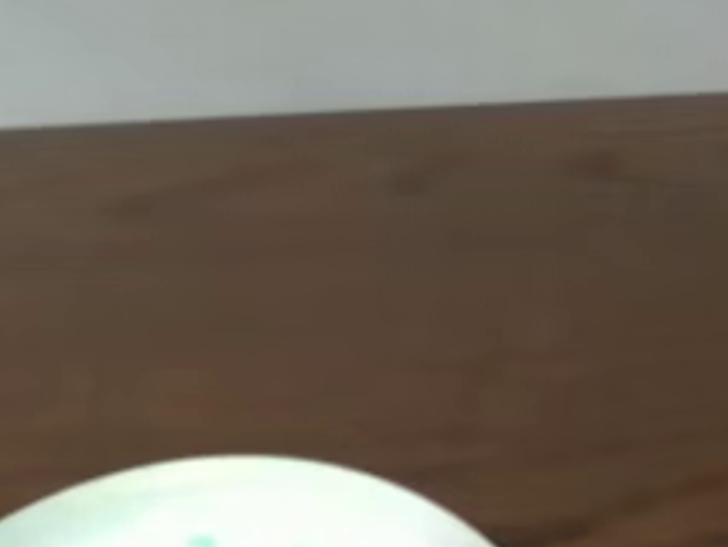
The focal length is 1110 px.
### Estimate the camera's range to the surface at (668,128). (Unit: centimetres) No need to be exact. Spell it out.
Fifty-eight centimetres.

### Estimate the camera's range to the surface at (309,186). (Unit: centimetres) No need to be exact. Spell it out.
Fifty-five centimetres.

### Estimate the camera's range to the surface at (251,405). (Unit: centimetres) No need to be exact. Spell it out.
Forty centimetres.

